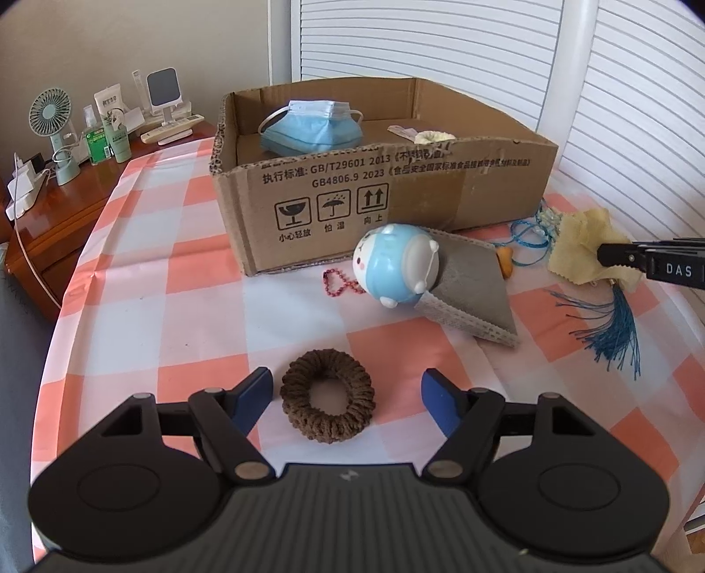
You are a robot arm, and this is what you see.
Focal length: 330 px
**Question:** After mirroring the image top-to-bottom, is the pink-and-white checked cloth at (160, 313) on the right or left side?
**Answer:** left

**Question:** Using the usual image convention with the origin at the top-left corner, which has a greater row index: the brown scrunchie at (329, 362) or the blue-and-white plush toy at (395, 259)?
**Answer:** the brown scrunchie

